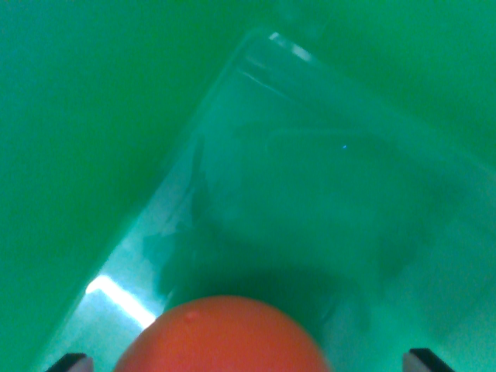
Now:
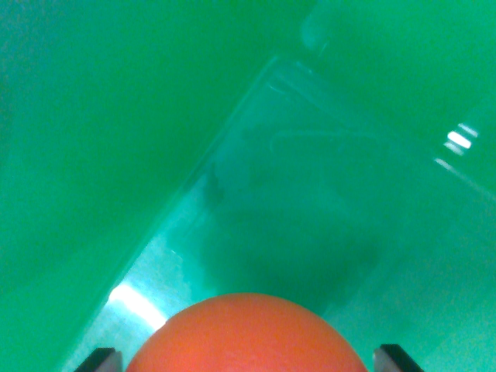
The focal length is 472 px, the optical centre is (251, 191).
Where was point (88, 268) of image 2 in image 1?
[46, 268]
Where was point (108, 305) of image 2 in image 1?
[78, 312]
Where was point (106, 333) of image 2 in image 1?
[76, 343]
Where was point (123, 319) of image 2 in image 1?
[95, 327]
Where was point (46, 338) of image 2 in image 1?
[1, 351]
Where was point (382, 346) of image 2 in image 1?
on the gripper
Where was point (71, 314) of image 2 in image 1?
[31, 322]
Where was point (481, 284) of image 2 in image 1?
out of view
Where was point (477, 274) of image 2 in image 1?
out of view
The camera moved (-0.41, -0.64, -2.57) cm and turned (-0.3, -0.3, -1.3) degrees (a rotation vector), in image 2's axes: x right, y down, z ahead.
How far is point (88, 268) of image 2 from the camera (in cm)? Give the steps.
Same point in image 1: (46, 268)
Lens distortion: small
With the camera's turn undone = (46, 268) rotated by (0.3, 0.3, 1.3) degrees = (47, 261)
Shift in x = 47 - 88 = -41 px
Pixels from centre = 47 - 251 = -204 px
Depth = (focal length * move right - pixels from centre * move ahead) / shift = (472 * (-0.41) - (-204) * (-2.57)) / (-41) = (-193.52 - 524.28) / (-41) = -717.8 / (-41) = 17.5 cm
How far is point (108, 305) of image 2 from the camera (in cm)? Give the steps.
Same point in image 1: (78, 312)
Lens distortion: small
With the camera's turn undone = (78, 312) rotated by (0.3, 0.3, 1.3) degrees = (78, 305)
Shift in x = 78 - 108 = -30 px
Pixels from centre = 78 - 251 = -173 px
Depth = (focal length * move right - pixels from centre * move ahead) / shift = (472 * (-0.41) - (-173) * (-2.57)) / (-30) = (-193.52 - 444.61) / (-30) = -638.13 / (-30) = 21.3 cm
